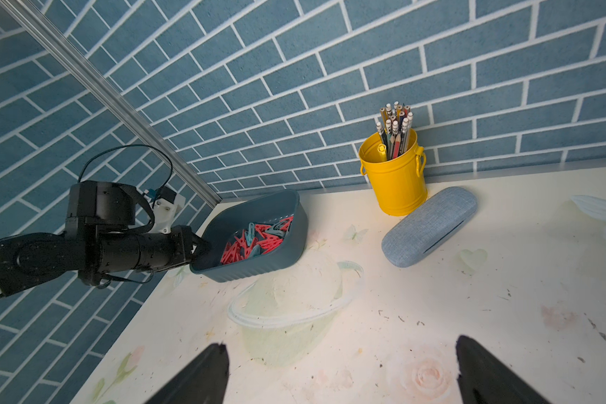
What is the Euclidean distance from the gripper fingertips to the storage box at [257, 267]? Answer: 40.9 centimetres
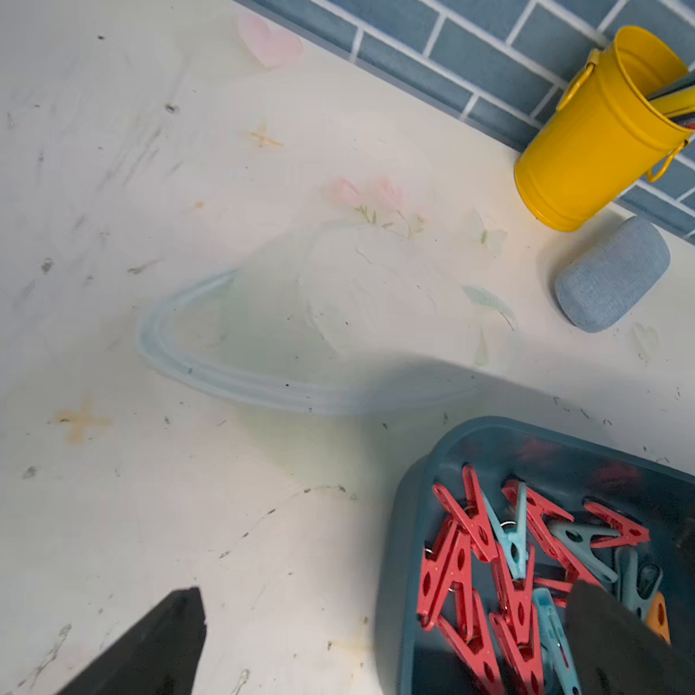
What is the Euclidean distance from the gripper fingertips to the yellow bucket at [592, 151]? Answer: 34.8 centimetres
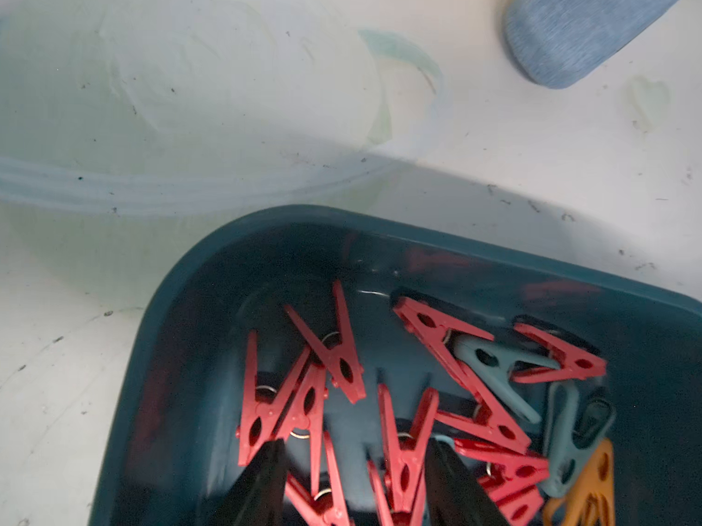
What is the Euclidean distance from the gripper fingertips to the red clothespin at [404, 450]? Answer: 7.4 centimetres
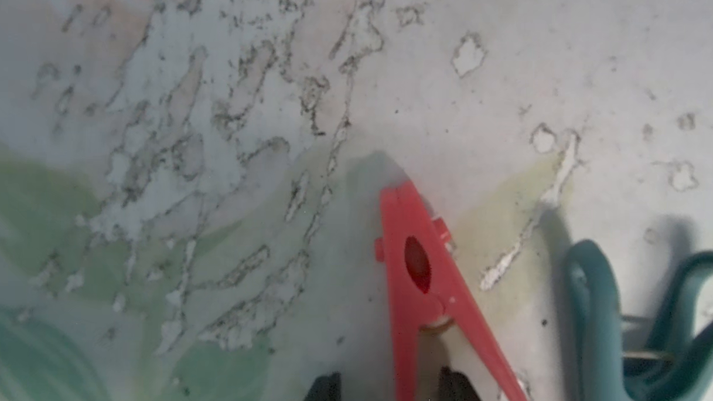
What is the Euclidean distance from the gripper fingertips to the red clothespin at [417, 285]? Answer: 2.5 centimetres
